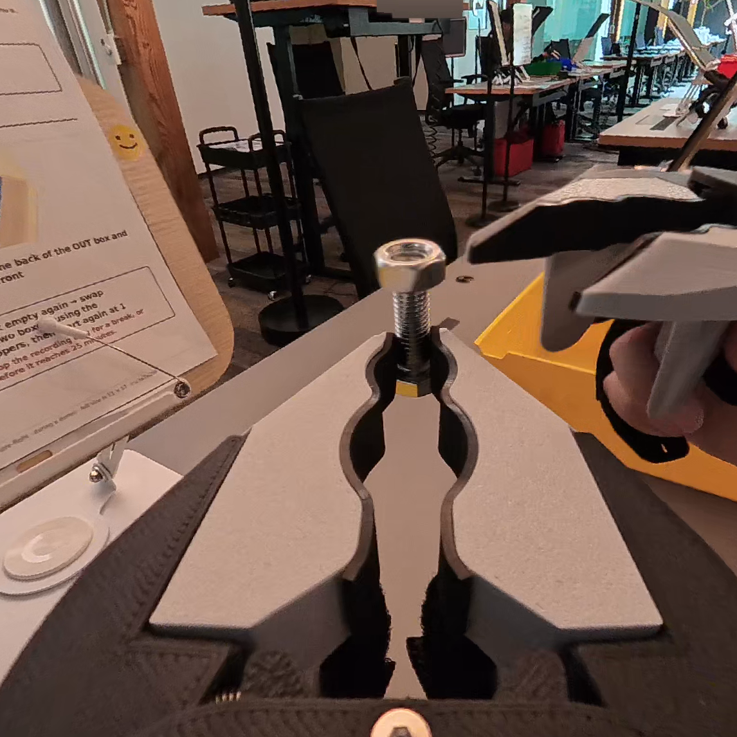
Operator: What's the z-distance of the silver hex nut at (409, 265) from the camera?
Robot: 0.127 meters from the camera.
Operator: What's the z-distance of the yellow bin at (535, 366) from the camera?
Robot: 0.462 meters from the camera.
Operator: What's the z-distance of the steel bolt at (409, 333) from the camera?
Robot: 0.138 meters from the camera.
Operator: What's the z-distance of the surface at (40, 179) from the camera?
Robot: 0.353 meters from the camera.
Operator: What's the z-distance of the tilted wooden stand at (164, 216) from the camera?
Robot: 0.413 meters from the camera.
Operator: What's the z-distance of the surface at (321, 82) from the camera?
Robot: 3.064 meters from the camera.
